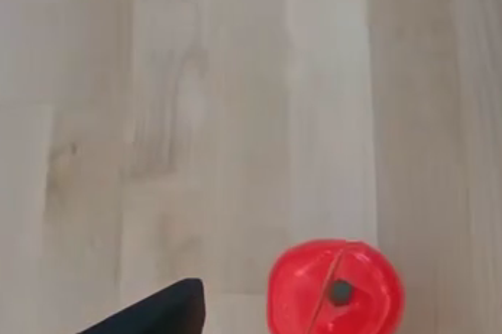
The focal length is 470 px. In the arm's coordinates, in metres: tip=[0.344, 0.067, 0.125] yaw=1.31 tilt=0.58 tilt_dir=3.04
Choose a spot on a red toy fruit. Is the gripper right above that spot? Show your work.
Red toy fruit: pixel (336, 301)
Where the gripper would land: (365, 313)
Gap right in the image ≈ -0.011 m
Gap up in the image ≈ 0.005 m
Image right, in the arm's axes = (cos(yaw), sin(yaw)) = (cos(1.31), sin(1.31)) = (0.258, 0.966)
Image up, in the arm's axes = (-sin(yaw), cos(yaw)) = (-0.966, 0.258)
Move = gap right × image right + gap up × image up = -0.011 × (0.258, 0.966) + 0.005 × (-0.966, 0.258) = (-0.008, -0.009) m
New position = tip + move = (0.344, 0.067) + (-0.008, -0.009) = (0.336, 0.058) m
Length of the move = √((-0.008)² + (-0.009)²) = 0.012 m
Lined up (within 0.02 m)? 0.012 < 0.02, so yes
